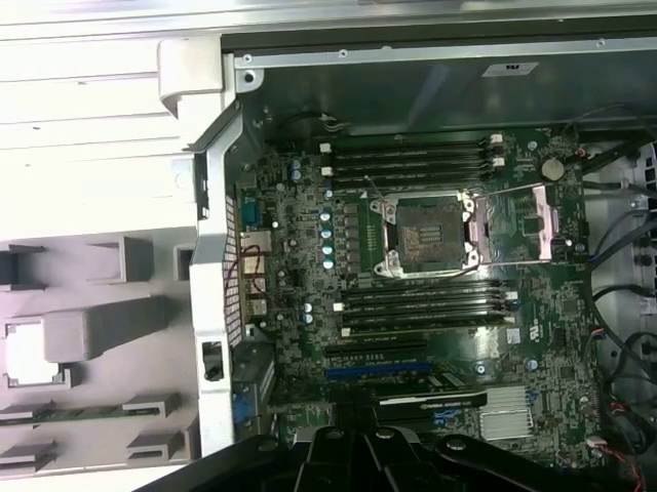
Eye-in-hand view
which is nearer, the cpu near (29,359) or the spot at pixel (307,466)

spot at pixel (307,466)

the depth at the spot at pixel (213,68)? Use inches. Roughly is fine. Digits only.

8

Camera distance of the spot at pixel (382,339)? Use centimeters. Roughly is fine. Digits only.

35

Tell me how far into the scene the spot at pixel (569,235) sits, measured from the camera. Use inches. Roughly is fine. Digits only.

14

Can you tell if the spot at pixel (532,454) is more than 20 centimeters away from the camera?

yep

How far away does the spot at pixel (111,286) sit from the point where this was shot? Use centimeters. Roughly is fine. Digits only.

36

